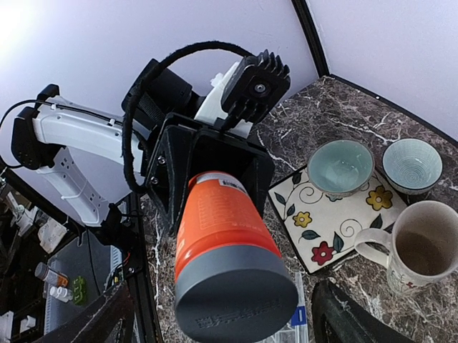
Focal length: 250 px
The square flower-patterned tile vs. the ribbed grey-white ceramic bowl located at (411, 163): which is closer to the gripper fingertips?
square flower-patterned tile
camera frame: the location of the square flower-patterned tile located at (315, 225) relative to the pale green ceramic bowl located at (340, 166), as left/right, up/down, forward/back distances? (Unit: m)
0.052 left; 0.105 down; 0.009 back
